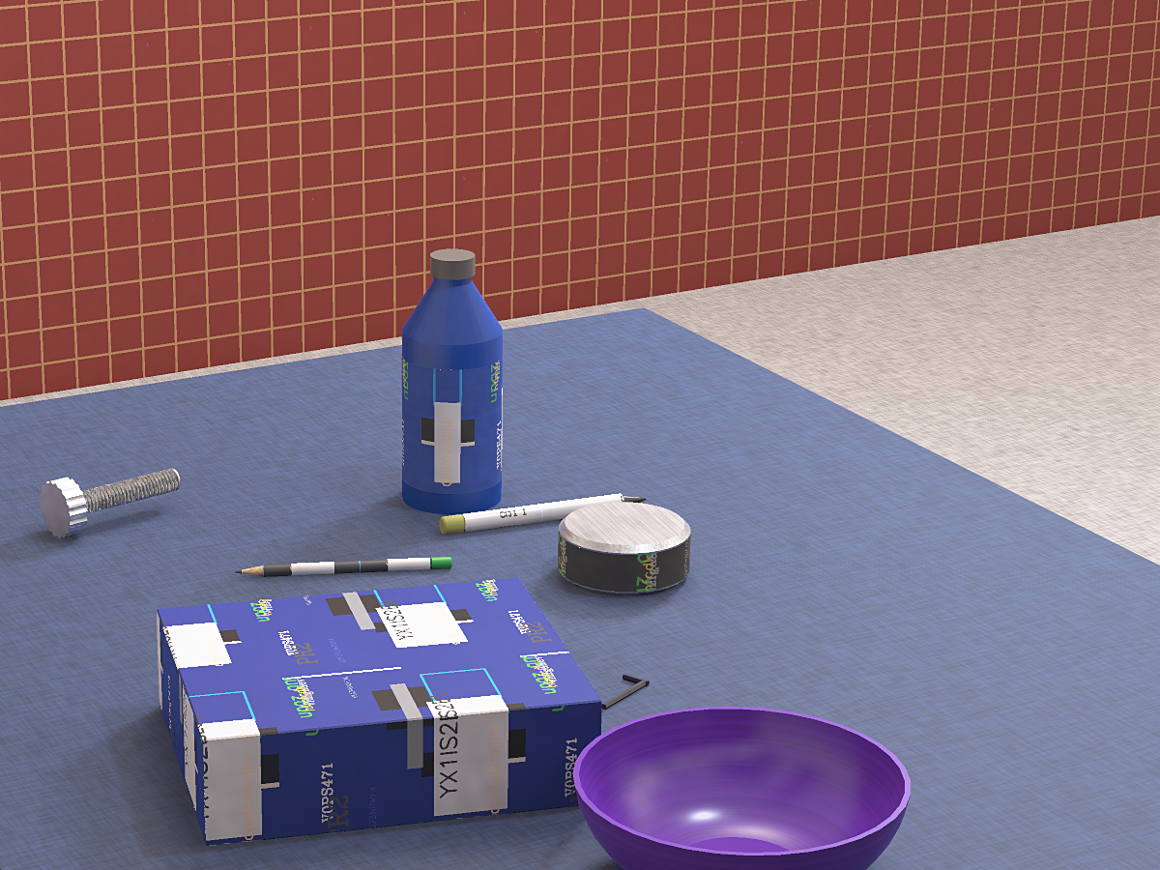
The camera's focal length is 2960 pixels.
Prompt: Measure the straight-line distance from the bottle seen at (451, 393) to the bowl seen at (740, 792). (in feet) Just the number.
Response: 1.6

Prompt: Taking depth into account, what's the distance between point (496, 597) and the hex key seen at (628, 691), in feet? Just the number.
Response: 0.3

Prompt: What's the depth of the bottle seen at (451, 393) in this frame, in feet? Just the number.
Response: 6.5

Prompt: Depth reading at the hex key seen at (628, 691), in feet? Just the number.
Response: 5.7

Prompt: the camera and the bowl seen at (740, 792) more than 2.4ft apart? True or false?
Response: True

